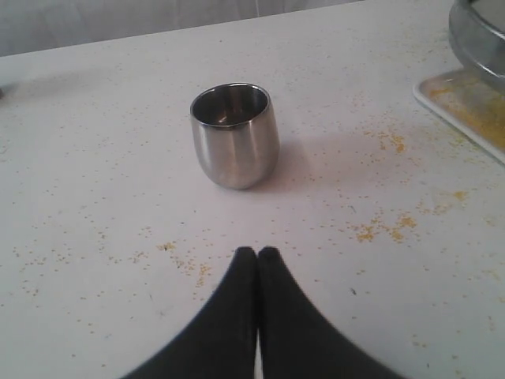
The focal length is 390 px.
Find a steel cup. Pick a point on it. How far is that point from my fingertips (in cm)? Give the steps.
Where the fingertips would meet: at (256, 275), depth ≈ 12.0 cm
Steel cup: at (234, 134), depth ≈ 30.4 cm
Ahead = object depth − fingertip depth = 30.4 − 12.0 = 18.4 cm
Right of the fingertips ≈ -1.5 cm
Down from the fingertips ≈ -6.1 cm
Distance = √(ahead² + right² + down²) = √(18.4² + (-1.5)² + (-6.1)²) = 19.4 cm
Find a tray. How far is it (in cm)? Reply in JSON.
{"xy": [465, 106], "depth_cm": 40.2}
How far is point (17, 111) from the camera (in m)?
0.514
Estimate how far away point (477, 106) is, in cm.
40.1
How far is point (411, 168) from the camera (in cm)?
34.8
